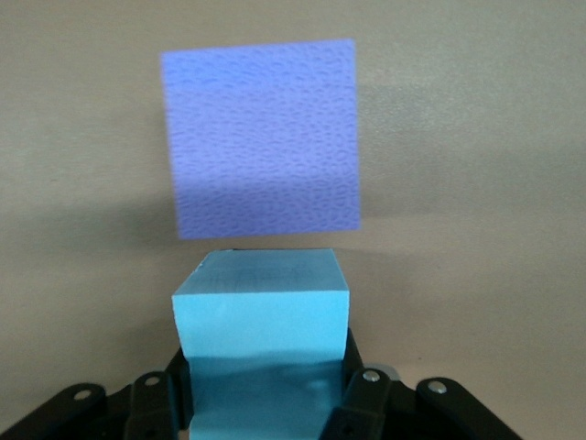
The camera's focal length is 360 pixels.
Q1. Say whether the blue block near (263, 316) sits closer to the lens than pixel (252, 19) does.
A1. Yes.

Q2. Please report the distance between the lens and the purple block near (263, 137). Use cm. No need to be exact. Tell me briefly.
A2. The depth of the purple block near (263, 137) is 11 centimeters.

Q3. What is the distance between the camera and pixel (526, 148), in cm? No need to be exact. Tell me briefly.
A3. The camera is separated from pixel (526, 148) by 17 centimeters.

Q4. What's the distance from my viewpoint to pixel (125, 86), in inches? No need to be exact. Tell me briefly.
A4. In camera coordinates, pixel (125, 86) has a depth of 6 inches.

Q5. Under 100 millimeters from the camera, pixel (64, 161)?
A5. No.

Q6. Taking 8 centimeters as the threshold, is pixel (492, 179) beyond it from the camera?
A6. Yes.

